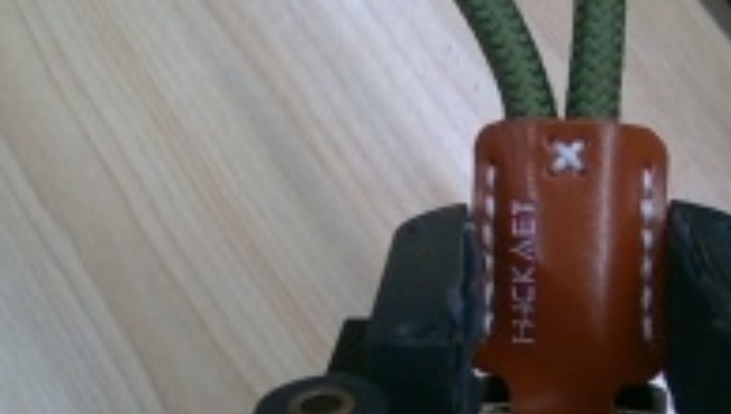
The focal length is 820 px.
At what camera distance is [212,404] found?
0.713ft

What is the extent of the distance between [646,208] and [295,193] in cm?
14.8

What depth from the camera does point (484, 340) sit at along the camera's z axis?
3.63 inches

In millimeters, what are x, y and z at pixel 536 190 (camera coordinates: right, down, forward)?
(19, -2, 90)

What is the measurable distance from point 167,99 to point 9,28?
0.166 feet

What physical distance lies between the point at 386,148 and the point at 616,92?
140 mm

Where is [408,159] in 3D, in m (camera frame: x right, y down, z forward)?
(0.013, -0.013, 0.229)

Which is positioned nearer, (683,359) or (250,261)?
(683,359)

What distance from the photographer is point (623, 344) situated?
89 mm

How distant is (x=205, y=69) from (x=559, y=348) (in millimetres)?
174

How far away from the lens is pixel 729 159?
0.720ft

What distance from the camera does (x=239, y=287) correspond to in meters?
0.224

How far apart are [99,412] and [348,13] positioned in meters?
0.127

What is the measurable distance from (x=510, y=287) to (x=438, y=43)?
6.12 inches

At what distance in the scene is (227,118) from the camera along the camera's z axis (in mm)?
237

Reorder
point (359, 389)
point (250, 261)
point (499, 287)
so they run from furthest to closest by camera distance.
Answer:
1. point (250, 261)
2. point (499, 287)
3. point (359, 389)

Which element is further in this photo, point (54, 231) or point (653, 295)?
point (54, 231)

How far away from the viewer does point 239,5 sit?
0.246m

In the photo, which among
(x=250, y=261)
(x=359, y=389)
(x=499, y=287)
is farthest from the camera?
(x=250, y=261)

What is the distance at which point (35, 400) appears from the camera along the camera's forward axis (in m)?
0.222

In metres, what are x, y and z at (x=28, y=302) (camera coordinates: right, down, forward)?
(-0.086, 0.025, 0.229)

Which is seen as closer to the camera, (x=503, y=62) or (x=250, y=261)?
(x=503, y=62)

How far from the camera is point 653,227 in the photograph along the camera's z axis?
91mm
